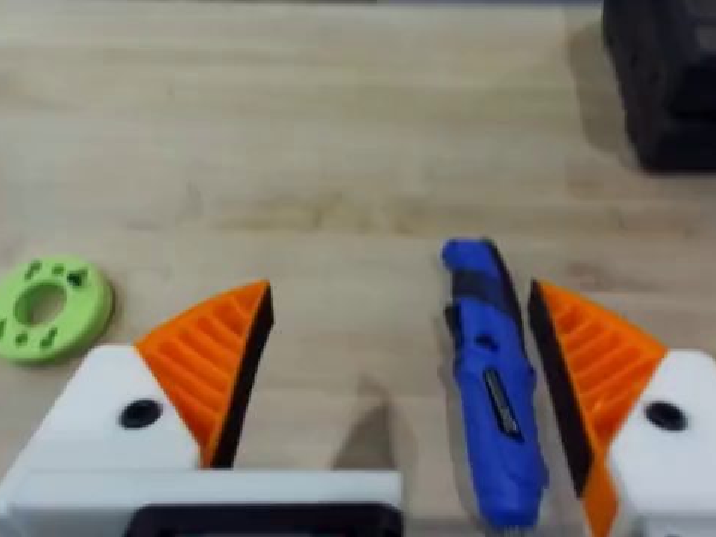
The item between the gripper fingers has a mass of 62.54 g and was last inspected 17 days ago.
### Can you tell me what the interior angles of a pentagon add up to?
The interior angles of a pentagon add up to 540 degrees.

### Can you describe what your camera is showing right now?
Two white and orange gripper fingers reach over a light wooden surface with a blue handheld tool, a green ring-shaped disc and a black object in the top right corner.

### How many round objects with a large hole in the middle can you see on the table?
One

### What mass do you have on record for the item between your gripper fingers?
Its recorded mass is 62.54 g.

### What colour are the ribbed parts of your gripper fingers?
Orange

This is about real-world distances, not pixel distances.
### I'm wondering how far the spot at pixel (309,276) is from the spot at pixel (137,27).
About 380 millimetres apart.

